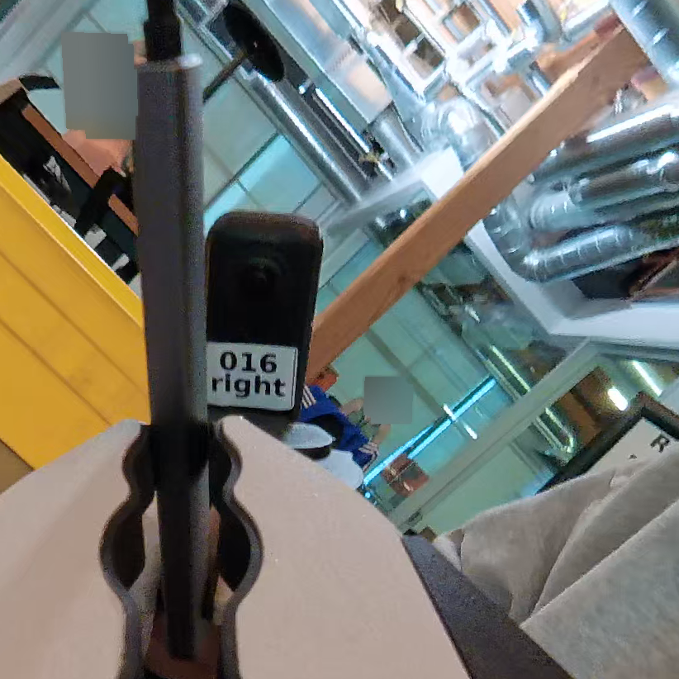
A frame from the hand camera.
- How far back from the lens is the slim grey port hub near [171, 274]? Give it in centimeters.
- 10.3 centimeters
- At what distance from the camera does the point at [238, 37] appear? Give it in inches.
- 133.8 inches
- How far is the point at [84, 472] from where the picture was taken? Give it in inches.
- 3.9 inches
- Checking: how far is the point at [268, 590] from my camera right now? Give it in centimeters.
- 8.0 centimeters
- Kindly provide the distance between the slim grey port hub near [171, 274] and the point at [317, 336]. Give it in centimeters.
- 297.8 centimeters
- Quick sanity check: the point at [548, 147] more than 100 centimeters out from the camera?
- yes
